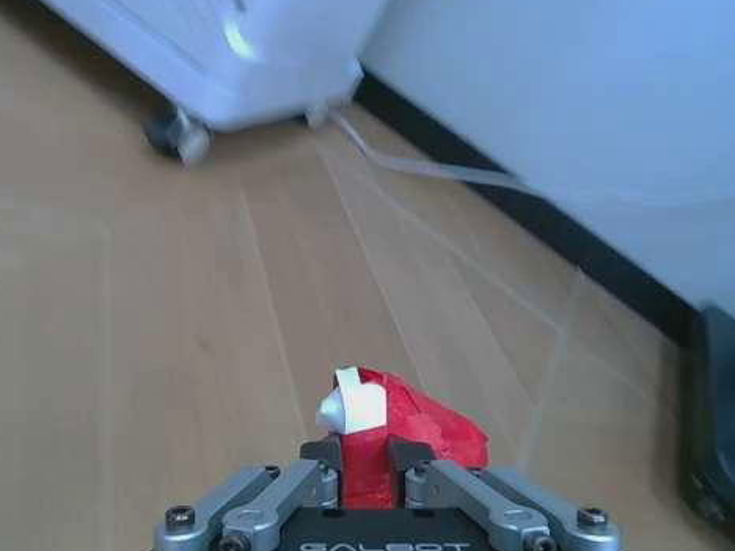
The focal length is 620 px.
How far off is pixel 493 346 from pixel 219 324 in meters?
0.327

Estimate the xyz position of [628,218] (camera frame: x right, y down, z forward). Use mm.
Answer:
(383, -82, 926)

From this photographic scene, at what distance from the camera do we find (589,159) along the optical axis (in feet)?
3.026

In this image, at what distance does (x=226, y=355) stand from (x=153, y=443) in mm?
104

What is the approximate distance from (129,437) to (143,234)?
0.210m

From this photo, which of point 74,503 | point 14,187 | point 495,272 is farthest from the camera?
point 495,272

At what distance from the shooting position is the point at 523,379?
660 millimetres

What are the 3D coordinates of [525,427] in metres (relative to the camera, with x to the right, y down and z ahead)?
(0.152, 0.148, 0.592)

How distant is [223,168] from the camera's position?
67.5cm

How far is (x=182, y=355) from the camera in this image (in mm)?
436

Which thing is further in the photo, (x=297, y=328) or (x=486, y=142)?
(x=486, y=142)

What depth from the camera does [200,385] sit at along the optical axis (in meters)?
0.423

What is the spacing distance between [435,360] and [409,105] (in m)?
0.523

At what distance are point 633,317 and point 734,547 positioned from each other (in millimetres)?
393

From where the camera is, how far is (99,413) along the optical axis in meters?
0.364

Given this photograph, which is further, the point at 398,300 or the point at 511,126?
the point at 511,126

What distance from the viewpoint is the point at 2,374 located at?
13.64 inches

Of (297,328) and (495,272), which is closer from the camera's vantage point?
(297,328)

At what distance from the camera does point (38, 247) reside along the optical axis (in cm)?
44.0

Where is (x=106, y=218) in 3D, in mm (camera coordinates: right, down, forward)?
(-219, -47, 505)

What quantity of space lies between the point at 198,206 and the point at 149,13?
18.2 cm

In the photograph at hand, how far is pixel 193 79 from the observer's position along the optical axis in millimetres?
577

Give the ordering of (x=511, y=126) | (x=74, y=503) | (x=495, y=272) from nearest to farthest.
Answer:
(x=74, y=503) → (x=495, y=272) → (x=511, y=126)
